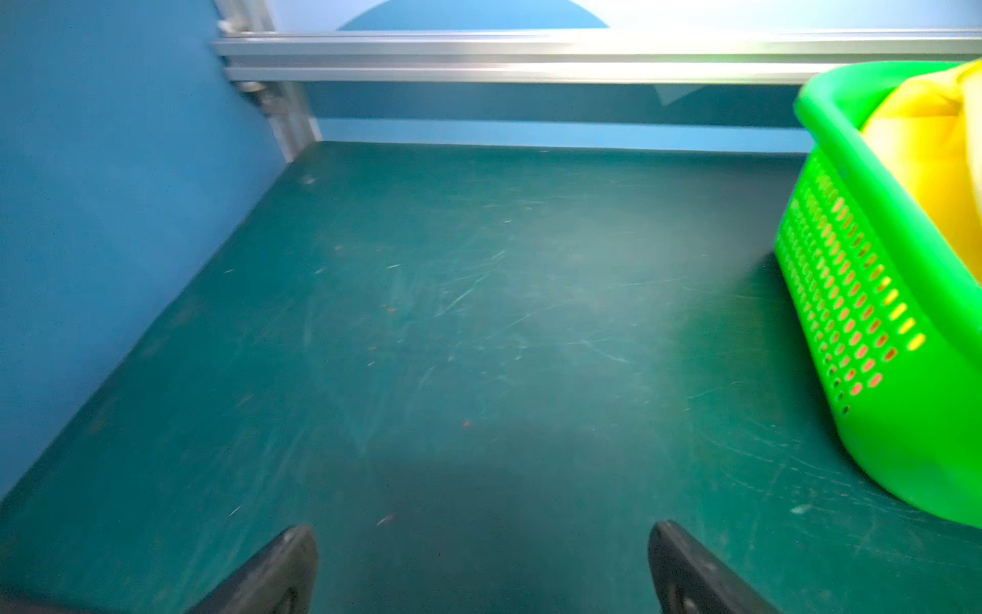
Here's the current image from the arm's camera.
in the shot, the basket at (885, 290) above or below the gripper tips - Above
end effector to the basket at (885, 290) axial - 78 mm
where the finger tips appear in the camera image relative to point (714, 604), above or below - Above
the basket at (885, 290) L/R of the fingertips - Right
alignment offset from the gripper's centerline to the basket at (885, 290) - Right by 176 mm, up by 30 mm
